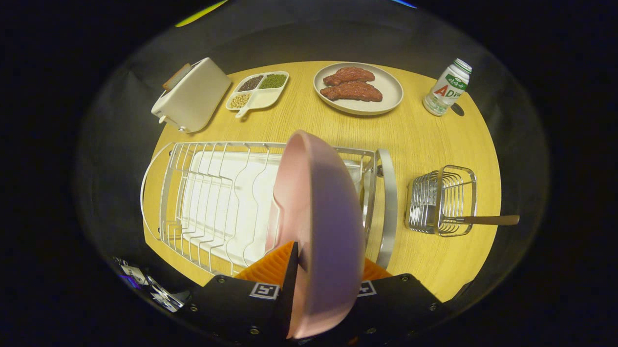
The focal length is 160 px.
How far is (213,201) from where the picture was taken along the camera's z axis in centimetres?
28.0

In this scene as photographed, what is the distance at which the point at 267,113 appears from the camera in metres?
0.33

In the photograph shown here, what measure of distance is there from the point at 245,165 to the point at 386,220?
26.4 centimetres

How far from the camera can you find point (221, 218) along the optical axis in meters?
0.27

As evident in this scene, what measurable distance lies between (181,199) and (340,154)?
38.4 cm

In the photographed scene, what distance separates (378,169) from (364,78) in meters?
0.30

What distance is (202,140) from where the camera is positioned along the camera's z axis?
34.9 centimetres

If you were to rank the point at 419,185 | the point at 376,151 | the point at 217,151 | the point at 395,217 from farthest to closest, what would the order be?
the point at 217,151
the point at 419,185
the point at 376,151
the point at 395,217

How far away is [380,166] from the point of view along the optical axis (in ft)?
0.56

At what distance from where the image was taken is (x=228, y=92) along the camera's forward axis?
15.82 inches

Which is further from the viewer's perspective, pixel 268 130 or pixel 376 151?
pixel 268 130

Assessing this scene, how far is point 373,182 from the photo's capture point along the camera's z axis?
171 millimetres

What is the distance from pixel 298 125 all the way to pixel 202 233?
1.080 feet

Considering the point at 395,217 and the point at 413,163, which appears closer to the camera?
the point at 395,217

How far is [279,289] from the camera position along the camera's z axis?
0.206ft

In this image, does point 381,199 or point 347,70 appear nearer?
point 381,199

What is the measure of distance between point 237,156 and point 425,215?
1.137ft

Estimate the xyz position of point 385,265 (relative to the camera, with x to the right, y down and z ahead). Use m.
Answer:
(0.065, 0.091, 0.104)

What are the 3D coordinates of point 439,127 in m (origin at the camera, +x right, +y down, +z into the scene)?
(0.290, -0.125, 0.255)

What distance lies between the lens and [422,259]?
187 mm

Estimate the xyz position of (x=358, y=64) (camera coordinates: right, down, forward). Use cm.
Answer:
(12.7, -34.0, 31.6)

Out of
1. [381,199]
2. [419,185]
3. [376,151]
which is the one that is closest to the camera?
[376,151]

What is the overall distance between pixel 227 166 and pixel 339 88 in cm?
30.7
